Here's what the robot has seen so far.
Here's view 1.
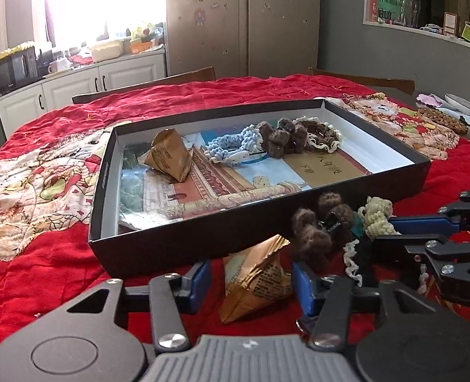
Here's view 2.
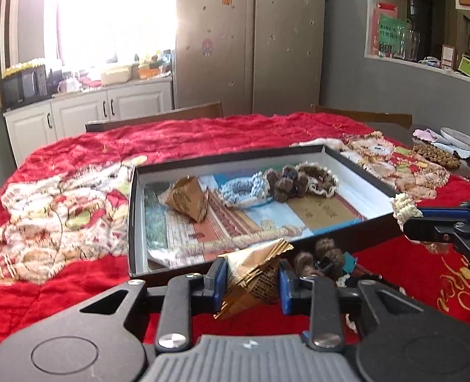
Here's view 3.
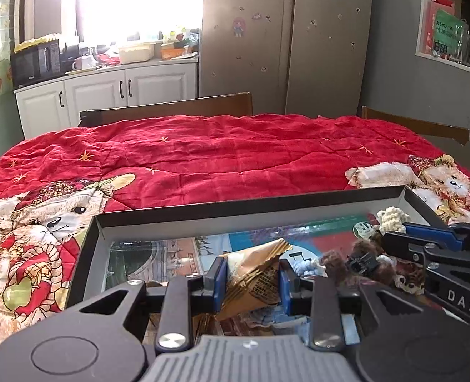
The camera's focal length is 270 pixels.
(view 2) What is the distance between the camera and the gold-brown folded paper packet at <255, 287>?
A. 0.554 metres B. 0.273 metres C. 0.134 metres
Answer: C. 0.134 metres
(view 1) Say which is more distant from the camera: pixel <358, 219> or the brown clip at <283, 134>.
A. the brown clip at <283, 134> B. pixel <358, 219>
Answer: A. the brown clip at <283, 134>
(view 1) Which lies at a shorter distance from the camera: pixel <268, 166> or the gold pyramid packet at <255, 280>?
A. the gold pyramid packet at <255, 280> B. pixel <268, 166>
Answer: A. the gold pyramid packet at <255, 280>
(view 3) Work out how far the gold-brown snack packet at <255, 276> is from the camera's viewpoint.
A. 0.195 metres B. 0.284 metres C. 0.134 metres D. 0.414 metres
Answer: C. 0.134 metres
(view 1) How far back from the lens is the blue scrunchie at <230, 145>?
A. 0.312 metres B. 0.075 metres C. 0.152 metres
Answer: A. 0.312 metres
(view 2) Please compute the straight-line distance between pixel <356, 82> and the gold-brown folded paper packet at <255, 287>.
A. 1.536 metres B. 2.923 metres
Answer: A. 1.536 metres
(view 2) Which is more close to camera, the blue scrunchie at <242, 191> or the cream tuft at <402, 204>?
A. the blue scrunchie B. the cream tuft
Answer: B. the cream tuft
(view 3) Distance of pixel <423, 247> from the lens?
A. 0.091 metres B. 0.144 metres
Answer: B. 0.144 metres
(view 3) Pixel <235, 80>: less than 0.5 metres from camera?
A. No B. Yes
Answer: A. No
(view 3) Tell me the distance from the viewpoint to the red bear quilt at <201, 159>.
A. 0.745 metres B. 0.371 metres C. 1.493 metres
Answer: B. 0.371 metres
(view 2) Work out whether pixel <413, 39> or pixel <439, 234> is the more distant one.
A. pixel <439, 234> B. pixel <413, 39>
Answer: B. pixel <413, 39>
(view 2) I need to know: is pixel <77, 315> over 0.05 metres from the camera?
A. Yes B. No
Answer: A. Yes
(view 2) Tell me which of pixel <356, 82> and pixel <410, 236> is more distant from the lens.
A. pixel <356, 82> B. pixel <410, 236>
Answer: A. pixel <356, 82>
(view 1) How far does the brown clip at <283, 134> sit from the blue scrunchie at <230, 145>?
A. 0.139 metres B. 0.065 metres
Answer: B. 0.065 metres
